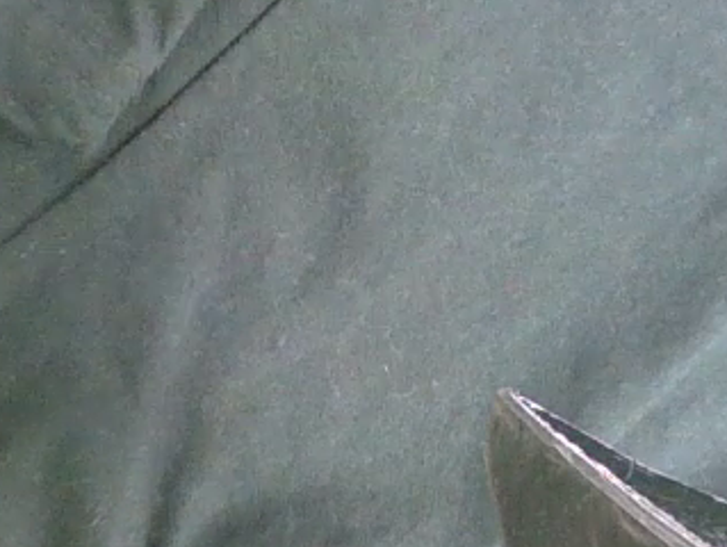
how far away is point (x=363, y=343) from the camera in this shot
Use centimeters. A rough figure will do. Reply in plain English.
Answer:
Point (x=363, y=343) appears at a camera distance of 21 centimeters.
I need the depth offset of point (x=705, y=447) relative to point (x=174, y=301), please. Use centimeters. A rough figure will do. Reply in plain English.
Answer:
Compared with point (x=174, y=301), point (x=705, y=447) is farther from the lens by 8 centimeters.
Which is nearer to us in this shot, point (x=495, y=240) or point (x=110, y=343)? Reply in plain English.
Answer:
Depth-wise, of point (x=495, y=240) and point (x=110, y=343), the nearer is point (x=110, y=343).
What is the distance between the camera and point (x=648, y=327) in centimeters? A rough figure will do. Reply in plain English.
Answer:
Point (x=648, y=327) is at a depth of 24 centimeters.
